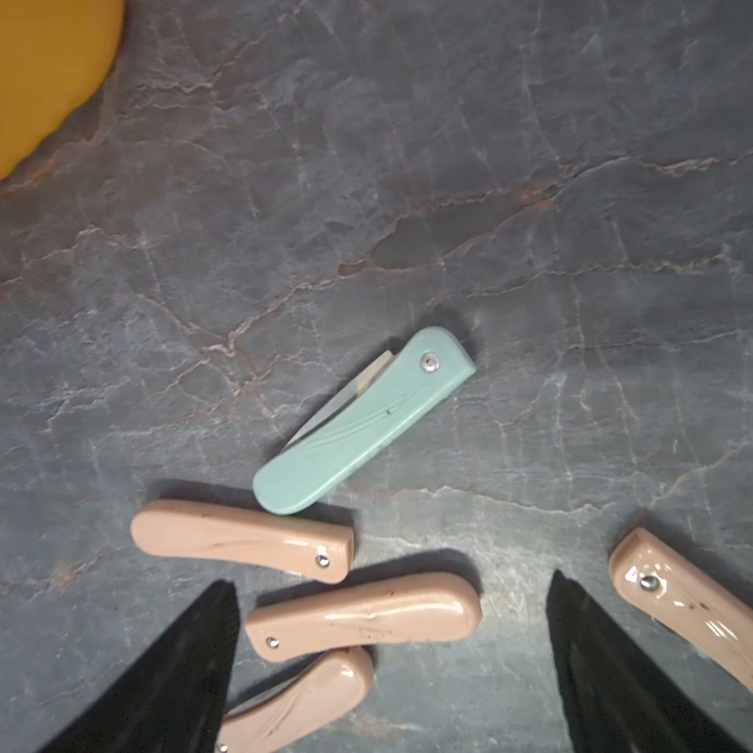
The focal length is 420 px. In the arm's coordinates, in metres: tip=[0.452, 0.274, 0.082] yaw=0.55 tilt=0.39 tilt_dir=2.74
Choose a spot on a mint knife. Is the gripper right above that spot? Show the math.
Mint knife: at (363, 420)
Where the gripper would land: (429, 489)
Error right in the image ≈ -0.023 m
Error up in the image ≈ 0.025 m
Image right, in the arm's axes = (cos(yaw), sin(yaw)) = (cos(0.55), sin(0.55)) = (0.853, 0.523)
Image up, in the arm's axes = (-sin(yaw), cos(yaw)) = (-0.523, 0.853)
Move = error right × image right + error up × image up = -0.023 × (0.853, 0.523) + 0.025 × (-0.523, 0.853) = (-0.033, 0.009) m
New position = tip + move = (0.452, 0.274) + (-0.033, 0.009) = (0.419, 0.283) m
Length of the move = √((-0.033)² + 0.009²) = 0.034 m
Lined up (within 0.02 m)? 0.034 ≥ 0.02, so no
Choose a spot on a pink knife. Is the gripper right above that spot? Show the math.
Pink knife: at (244, 538)
Where the gripper would land: (429, 489)
Error right in the image ≈ -0.073 m
Error up in the image ≈ -0.023 m
Image right, in the arm's axes = (cos(yaw), sin(yaw)) = (cos(0.55), sin(0.55)) = (0.853, 0.523)
Image up, in the arm's axes = (-sin(yaw), cos(yaw)) = (-0.523, 0.853)
Move = error right × image right + error up × image up = -0.073 × (0.853, 0.523) + (-0.023) × (-0.523, 0.853) = (-0.050, -0.058) m
New position = tip + move = (0.452, 0.274) + (-0.050, -0.058) = (0.402, 0.216) m
Length of the move = √((-0.050)² + (-0.058)²) = 0.077 m
Lined up (within 0.02 m)? 0.077 ≥ 0.02, so no
